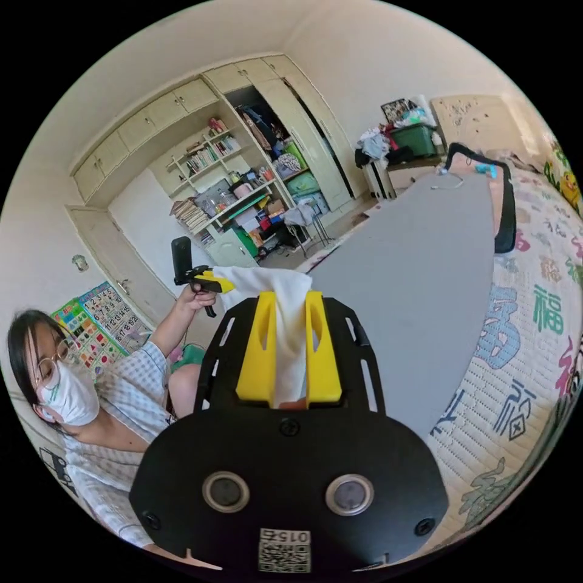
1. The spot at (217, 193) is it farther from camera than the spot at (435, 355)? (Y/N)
Y
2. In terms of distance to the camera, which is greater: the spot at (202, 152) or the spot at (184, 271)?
spot at (202, 152)
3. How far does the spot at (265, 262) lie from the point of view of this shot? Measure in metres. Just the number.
2.52
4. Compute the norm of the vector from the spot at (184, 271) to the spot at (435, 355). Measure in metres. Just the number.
0.49
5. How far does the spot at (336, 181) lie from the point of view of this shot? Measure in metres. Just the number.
2.08
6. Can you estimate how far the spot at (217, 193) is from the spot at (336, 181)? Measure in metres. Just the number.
1.64
